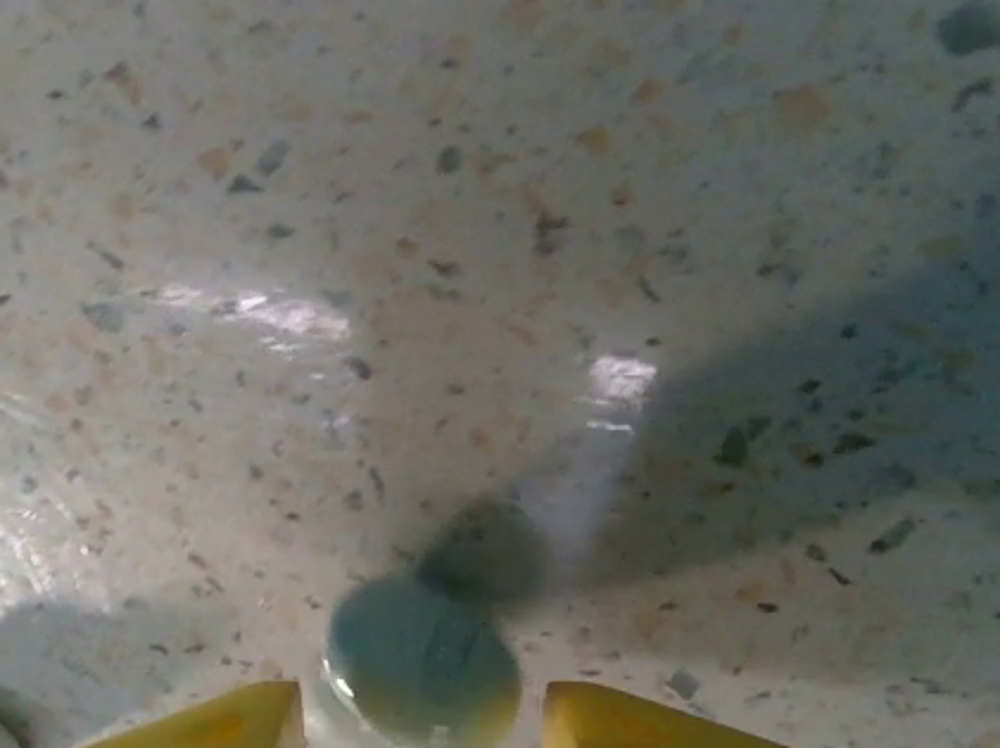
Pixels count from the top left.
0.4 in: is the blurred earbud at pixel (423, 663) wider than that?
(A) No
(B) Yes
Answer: B
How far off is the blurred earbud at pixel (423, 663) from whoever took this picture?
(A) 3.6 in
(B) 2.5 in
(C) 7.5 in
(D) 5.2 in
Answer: A
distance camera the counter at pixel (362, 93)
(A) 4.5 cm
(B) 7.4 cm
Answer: B
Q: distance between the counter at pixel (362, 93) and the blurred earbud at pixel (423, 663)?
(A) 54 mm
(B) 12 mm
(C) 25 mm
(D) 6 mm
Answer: A
